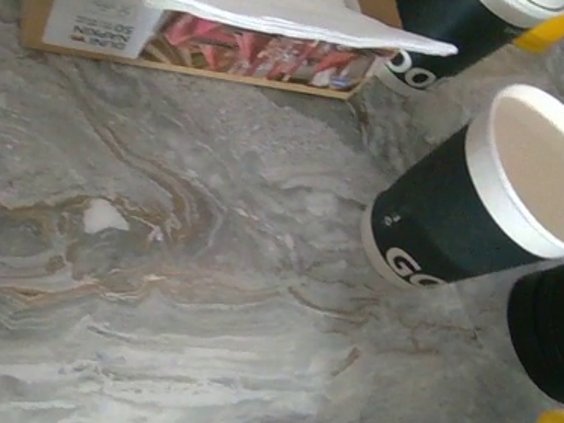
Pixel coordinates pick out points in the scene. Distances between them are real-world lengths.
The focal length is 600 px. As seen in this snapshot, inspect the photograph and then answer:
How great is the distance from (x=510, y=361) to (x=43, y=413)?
289mm

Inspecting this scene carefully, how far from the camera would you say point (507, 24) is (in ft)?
1.191

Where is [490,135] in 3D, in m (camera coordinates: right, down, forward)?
(0.091, -0.033, 0.272)

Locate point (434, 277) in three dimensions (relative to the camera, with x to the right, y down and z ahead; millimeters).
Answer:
(83, 37, 337)

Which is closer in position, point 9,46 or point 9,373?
point 9,373

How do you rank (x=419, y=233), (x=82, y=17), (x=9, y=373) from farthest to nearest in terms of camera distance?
1. (x=419, y=233)
2. (x=82, y=17)
3. (x=9, y=373)

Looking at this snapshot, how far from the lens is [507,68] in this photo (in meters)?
0.530

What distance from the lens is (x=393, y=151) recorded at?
16.08 inches

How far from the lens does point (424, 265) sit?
0.330 meters

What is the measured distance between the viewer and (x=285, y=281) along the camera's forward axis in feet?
1.047

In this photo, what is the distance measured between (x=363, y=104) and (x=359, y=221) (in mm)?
90

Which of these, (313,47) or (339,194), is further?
(339,194)

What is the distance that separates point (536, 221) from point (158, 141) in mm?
185

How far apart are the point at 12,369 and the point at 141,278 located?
0.231ft

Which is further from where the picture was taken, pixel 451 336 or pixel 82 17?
pixel 451 336

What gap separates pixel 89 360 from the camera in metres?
0.248

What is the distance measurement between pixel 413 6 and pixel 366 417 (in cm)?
25.2

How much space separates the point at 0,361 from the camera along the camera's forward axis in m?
0.228

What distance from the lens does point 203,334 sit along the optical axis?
11.09 inches

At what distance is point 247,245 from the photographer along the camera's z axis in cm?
31.6

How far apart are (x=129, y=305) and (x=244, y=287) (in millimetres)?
63

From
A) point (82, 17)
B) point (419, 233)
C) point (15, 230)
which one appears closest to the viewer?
point (15, 230)

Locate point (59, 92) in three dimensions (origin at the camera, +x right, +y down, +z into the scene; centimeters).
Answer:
(-11.2, -6.0, 29.1)
